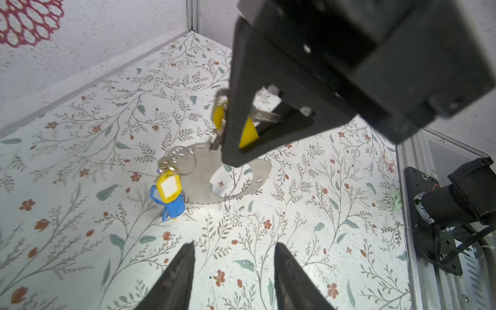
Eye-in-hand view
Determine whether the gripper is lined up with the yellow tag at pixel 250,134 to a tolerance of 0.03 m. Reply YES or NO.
NO.
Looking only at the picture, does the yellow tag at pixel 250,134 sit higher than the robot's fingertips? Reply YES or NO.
YES.
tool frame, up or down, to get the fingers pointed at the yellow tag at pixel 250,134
up
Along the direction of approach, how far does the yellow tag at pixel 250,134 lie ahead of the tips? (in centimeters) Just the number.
4.6
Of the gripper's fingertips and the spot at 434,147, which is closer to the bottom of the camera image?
The gripper's fingertips.
